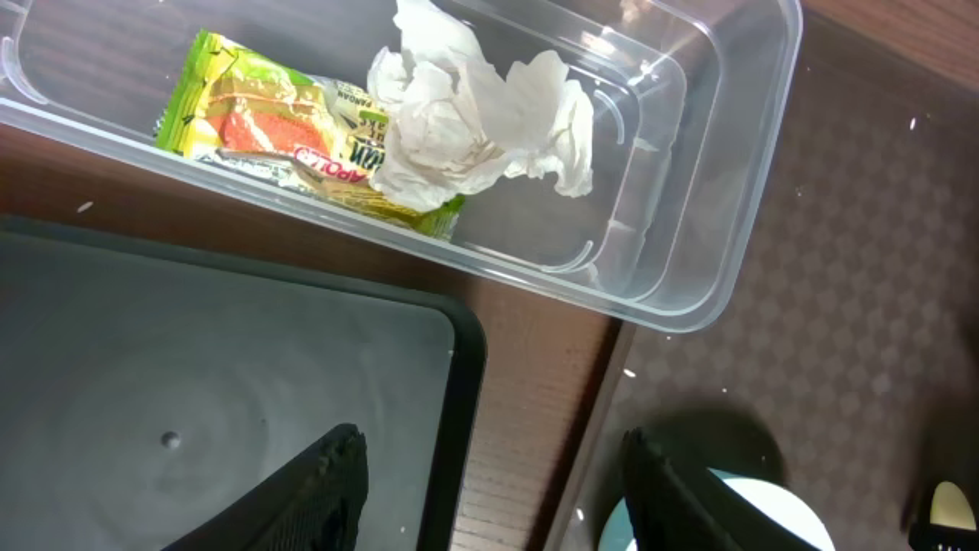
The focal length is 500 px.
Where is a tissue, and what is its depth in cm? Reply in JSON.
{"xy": [481, 129], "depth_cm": 19.4}
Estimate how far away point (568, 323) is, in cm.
26.7
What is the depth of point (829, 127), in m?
0.290
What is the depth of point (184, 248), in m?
0.233
